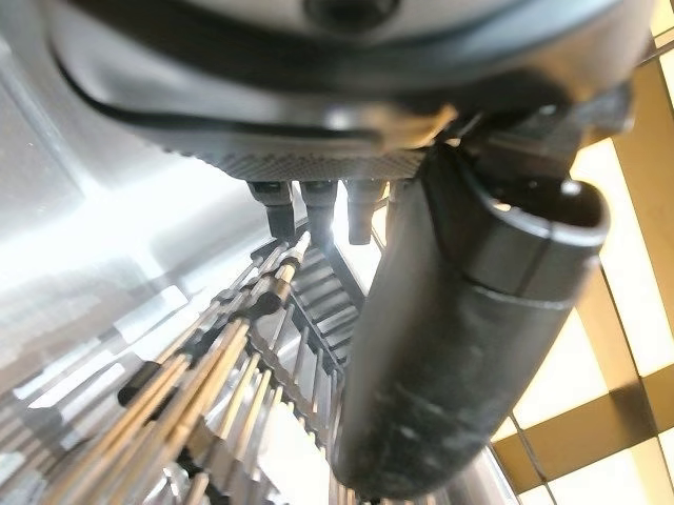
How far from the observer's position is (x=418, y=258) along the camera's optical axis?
0.190ft

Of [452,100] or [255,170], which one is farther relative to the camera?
[255,170]

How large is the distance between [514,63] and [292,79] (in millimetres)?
30

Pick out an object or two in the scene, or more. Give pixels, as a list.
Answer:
- sink rack (211, 389)

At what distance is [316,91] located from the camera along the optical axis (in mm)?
46

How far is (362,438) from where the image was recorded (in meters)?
0.078

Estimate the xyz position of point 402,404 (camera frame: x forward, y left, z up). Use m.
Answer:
(0.069, -0.011, -0.030)

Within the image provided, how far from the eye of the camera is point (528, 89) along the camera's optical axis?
4.6 centimetres

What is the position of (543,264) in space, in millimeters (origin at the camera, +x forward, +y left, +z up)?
(49, -29, 0)

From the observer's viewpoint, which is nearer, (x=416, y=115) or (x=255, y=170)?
(x=416, y=115)

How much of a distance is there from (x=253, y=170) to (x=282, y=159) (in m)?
0.011

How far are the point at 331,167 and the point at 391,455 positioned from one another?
68mm

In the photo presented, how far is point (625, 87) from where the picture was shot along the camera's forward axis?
0.159 feet

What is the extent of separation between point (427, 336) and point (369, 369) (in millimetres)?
21

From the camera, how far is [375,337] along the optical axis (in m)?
0.071

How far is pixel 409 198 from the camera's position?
61 millimetres

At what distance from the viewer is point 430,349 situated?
2.42 inches
